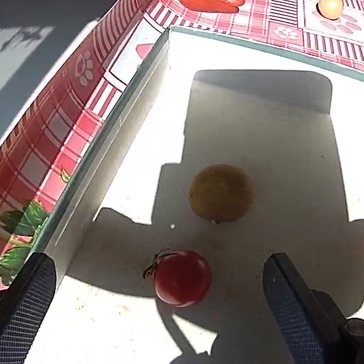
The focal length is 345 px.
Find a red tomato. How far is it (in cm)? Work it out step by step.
Position in the image: (182, 278)
Edges: (161, 300), (198, 253)
Apparent span = √((198 - 161)² + (300 - 253)²) = 60 px
True span ≈ 2.3 cm
Depth = focal length · true span / apparent span = 345 · 2.3 / 60 = 13.2 cm
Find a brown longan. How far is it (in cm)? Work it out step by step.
Position in the image: (220, 193)
Edges: (188, 194), (253, 194)
Apparent span = 253 - 188 = 65 px
True span ≈ 2.8 cm
Depth = focal length · true span / apparent span = 345 · 2.8 / 65 = 14.9 cm
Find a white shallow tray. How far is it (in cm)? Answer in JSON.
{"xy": [156, 65], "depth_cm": 18.5}
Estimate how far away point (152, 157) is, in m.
0.178
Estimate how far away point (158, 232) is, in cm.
15.3
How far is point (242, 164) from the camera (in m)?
0.172
